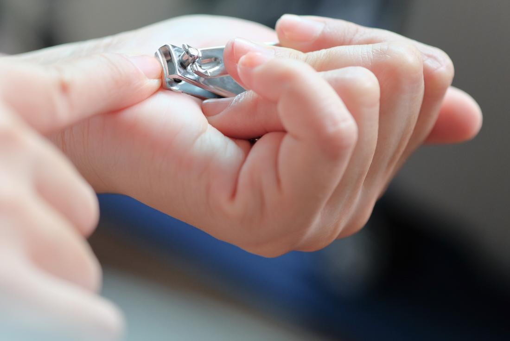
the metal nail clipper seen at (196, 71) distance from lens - 0.22 m
